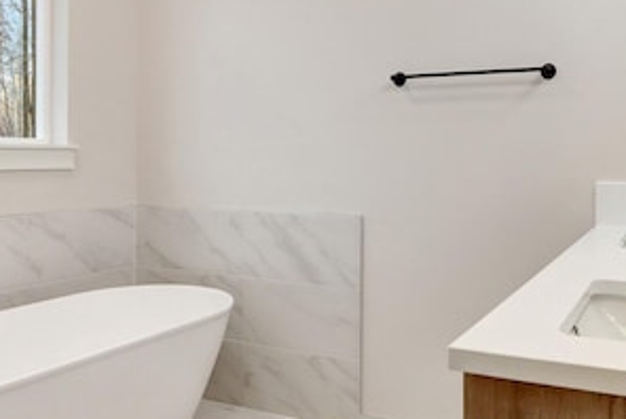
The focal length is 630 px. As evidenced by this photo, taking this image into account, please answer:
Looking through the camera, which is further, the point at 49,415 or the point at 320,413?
the point at 320,413

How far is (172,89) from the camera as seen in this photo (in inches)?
117

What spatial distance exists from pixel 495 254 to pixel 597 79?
0.71 meters

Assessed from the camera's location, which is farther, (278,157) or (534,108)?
(278,157)

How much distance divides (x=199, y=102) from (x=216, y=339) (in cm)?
111

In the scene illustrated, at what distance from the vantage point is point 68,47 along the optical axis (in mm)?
2797

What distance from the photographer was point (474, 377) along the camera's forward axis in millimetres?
821

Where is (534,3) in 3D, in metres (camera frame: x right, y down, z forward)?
(0.79, -0.73, 2.12)

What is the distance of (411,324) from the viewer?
8.03 ft

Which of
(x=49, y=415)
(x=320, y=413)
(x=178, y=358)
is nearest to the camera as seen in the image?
(x=49, y=415)

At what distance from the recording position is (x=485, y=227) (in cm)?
226

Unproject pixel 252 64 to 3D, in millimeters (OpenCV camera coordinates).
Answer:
(-249, -631, 2736)

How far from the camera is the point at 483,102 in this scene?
2.23 metres

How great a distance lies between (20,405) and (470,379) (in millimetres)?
1345

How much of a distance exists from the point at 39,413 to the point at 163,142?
4.89ft

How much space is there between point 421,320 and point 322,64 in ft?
3.58

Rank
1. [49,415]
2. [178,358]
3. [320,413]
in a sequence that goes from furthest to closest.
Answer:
[320,413] > [178,358] > [49,415]

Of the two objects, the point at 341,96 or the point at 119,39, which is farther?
the point at 119,39

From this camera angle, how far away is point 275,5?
265 centimetres

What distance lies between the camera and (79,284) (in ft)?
9.45

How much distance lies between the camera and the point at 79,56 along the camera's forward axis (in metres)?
2.84

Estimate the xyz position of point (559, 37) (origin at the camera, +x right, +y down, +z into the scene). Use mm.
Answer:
(864, -603, 2083)

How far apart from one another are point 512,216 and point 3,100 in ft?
6.92
